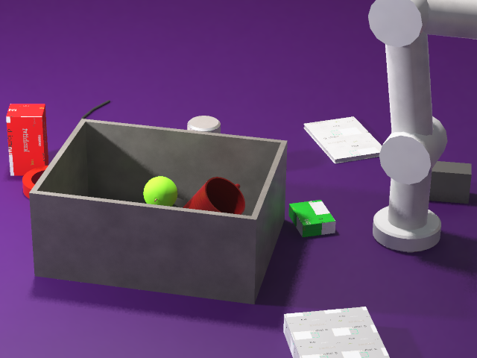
Q: What's nearer the camera in this picture, the book at (343, 139) or the spot at (405, 268)?
A) the spot at (405, 268) B) the book at (343, 139)
A: A)
Q: Distance, the box at (27, 137) to the block at (451, 182)?
A) 0.85 metres B) 0.42 metres C) 0.21 metres D) 1.70 metres
A: A)
Q: Tell me how far into the scene the spot at (42, 0) sits, measured from the camera.
A) 7.15 metres B) 3.61 metres C) 1.82 metres
A: B)
Q: distance camera the box at (27, 137)
A) 1.73 metres B) 0.71 metres C) 1.11 metres D) 2.71 metres
A: D)
